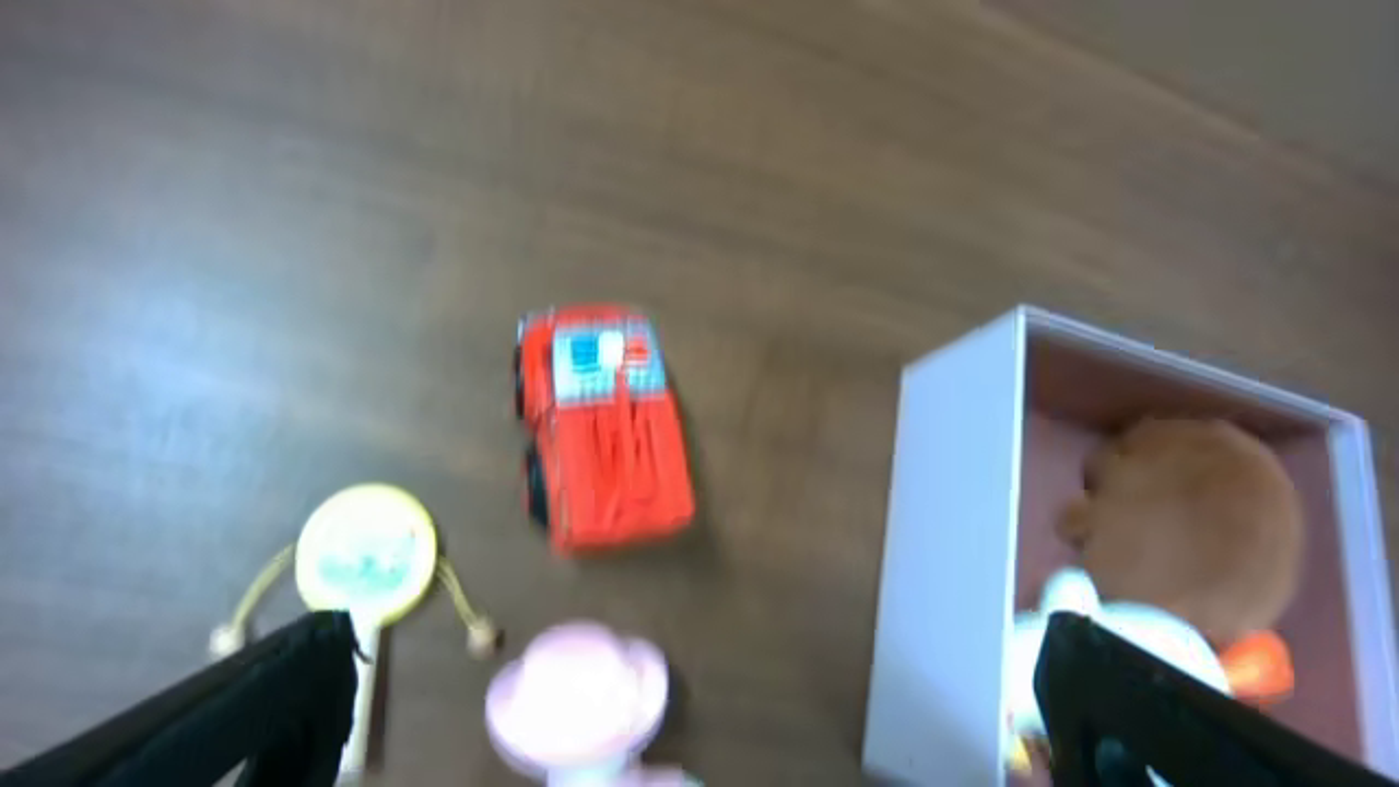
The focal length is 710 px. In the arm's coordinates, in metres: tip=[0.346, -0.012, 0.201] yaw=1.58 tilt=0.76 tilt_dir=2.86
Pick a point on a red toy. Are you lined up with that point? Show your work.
Red toy: at (595, 401)
Spot straight below the gripper: (565, 606)
Gap right in the image ≈ 0.002 m
Gap up in the image ≈ 0.071 m
Image right, in the arm's axes = (cos(yaw), sin(yaw)) = (cos(1.58), sin(1.58)) = (-0.009, 1.000)
Image up, in the arm's axes = (-sin(yaw), cos(yaw)) = (-1.000, -0.009)
Move = gap right × image right + gap up × image up = 0.002 × (-0.009, 1.000) + 0.071 × (-1.000, -0.009) = (-0.071, 0.001) m
Goal = tip + move = (0.346, -0.012) + (-0.071, 0.001) = (0.275, -0.011) m
Distance to move = √((-0.071)² + 0.001²) = 0.071 m
Lined up (within 0.02 m)? 0.071 ≥ 0.02, so no
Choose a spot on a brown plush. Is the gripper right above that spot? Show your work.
Brown plush: at (1183, 525)
Spot straight below the gripper: (565, 606)
Gap right in the image ≈ 0.259 m
Gap up in the image ≈ 0.036 m
Image right, in the arm's axes = (cos(yaw), sin(yaw)) = (cos(1.58), sin(1.58)) = (-0.009, 1.000)
Image up, in the arm's axes = (-sin(yaw), cos(yaw)) = (-1.000, -0.009)
Move = gap right × image right + gap up × image up = 0.259 × (-0.009, 1.000) + 0.036 × (-1.000, -0.009) = (-0.038, 0.259) m
Goal = tip + move = (0.346, -0.012) + (-0.038, 0.259) = (0.308, 0.247) m
Distance to move = √((-0.038)² + 0.259²) = 0.262 m
Lined up (within 0.02 m)? 0.262 ≥ 0.02, so no
